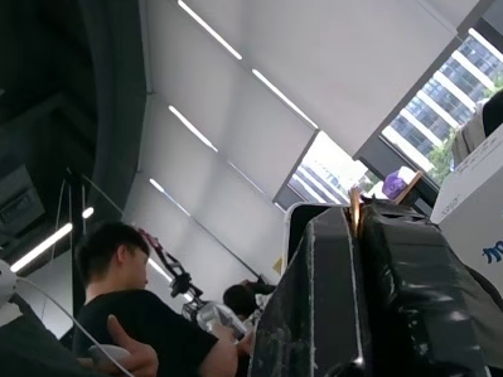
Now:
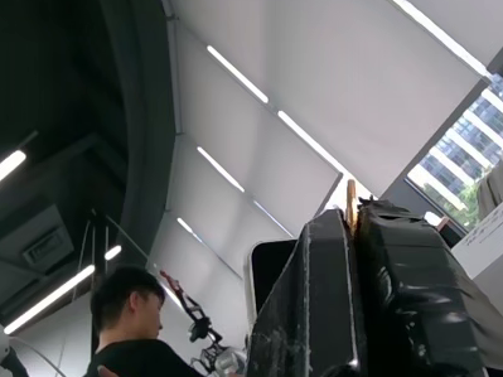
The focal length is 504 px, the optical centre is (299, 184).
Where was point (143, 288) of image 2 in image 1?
[129, 242]
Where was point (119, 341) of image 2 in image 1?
[107, 292]
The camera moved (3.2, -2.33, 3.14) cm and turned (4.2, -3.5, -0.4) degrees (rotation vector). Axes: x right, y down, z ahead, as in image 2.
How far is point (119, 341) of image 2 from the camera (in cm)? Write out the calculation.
Same point in image 1: (107, 292)
Lens distortion: small
Corrected for the turn = (107, 292) rotated by (-4.2, 3.5, 0.4) degrees = (137, 327)
Parallax in x = 137 - 119 = 18 px
Pixels from centre = 137 - 299 = -162 px
Depth = (focal length * move right - pixels from centre * move ahead) / parallax = (504 * 3.2 - (-162) * 3.14) / 18 = (1612.8 - (-508.68)) / 18 = 2121.48 / 18 = 117.9 cm
